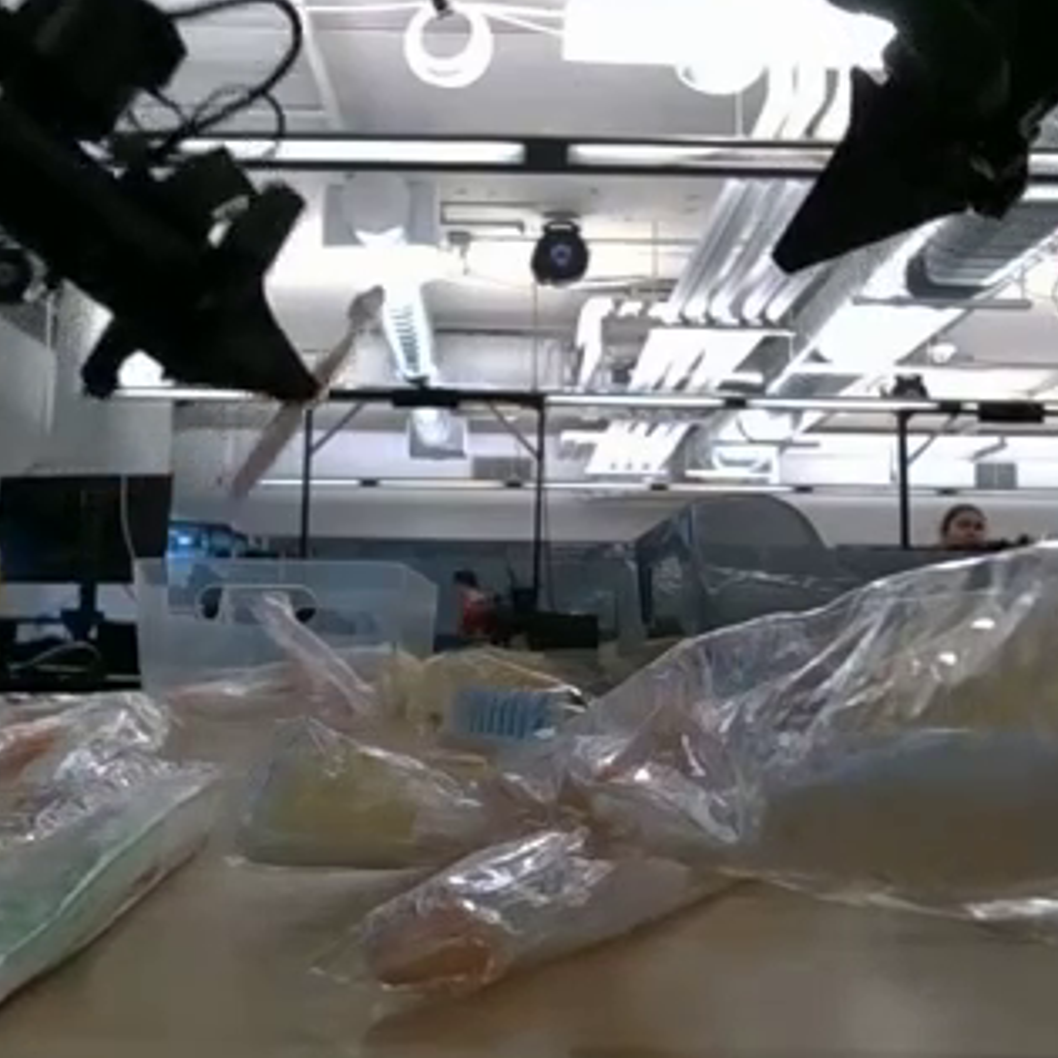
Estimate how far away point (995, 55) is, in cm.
34.0
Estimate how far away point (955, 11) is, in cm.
34.3
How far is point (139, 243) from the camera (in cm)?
53.0
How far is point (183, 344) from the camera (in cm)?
58.0
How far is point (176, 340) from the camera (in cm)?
57.7
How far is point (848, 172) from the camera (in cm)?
43.5
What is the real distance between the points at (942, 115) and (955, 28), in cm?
6.0
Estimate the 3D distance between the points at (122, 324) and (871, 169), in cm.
36.0
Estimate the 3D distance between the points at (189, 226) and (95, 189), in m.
0.049
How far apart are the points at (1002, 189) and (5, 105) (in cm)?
44.4
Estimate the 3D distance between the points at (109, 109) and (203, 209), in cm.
6.2
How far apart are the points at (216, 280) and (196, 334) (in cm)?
8.8
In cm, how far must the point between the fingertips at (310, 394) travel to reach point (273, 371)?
3.4
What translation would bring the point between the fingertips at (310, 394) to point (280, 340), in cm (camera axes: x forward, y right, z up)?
-2.5, -1.2, 2.5
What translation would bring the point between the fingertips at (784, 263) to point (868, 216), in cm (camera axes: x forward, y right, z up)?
-3.1, 2.5, 1.0
